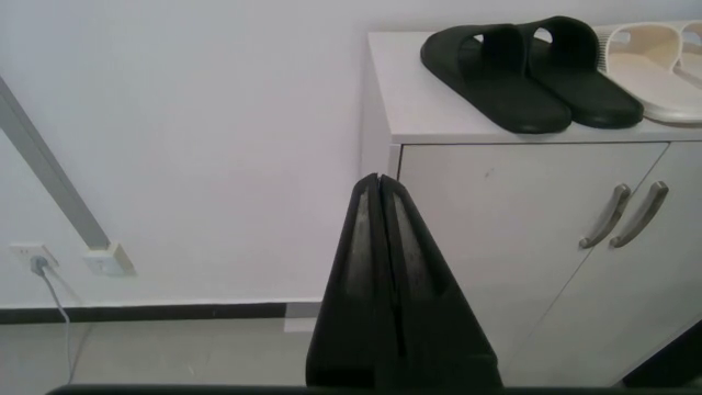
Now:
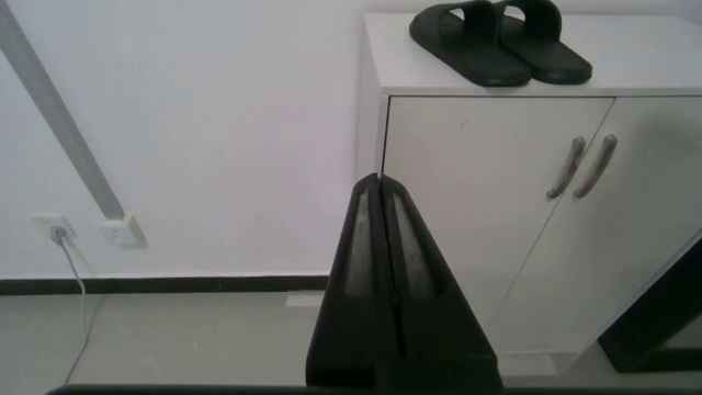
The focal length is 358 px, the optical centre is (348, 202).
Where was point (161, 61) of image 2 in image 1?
[142, 85]
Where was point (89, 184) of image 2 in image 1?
[68, 214]
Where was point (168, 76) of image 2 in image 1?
[150, 100]
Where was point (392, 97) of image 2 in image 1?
[405, 145]
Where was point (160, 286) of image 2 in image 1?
[150, 315]
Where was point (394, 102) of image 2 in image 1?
[407, 150]
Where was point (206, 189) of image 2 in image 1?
[196, 217]
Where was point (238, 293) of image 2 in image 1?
[233, 321]
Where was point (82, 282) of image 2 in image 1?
[65, 311]
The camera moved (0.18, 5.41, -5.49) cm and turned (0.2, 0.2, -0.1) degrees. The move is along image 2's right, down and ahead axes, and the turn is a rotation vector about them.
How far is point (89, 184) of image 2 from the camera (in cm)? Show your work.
Same point in image 1: (68, 214)
Lens distortion: small
Corrected for the turn = (68, 214) rotated by (-0.2, -0.2, 0.1) degrees = (66, 215)
Parallax in y = 215 − 184 = 31 px
Pixels from centre = 215 − 202 = 13 px
Depth = (focal length × move down − pixels from centre × move ahead) / parallax = (358 × 5.41 − 13 × (-5.49)) / 31 = (1936.78 − (-71.37)) / 31 = 2008.15 / 31 = 64.8 cm
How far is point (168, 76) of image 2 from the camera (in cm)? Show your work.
Same point in image 1: (150, 100)
Lens distortion: small
Corrected for the turn = (150, 100) rotated by (-0.2, -0.2, 0.1) degrees = (149, 101)
Parallax in y = 101 − 76 = 25 px
Pixels from centre = 101 − 202 = -101 px
Depth = (focal length × move down − pixels from centre × move ahead) / parallax = (358 × 5.41 − (-101) × (-5.49)) / 25 = (1936.78 − 554.49) / 25 = 1382.29 / 25 = 55.3 cm
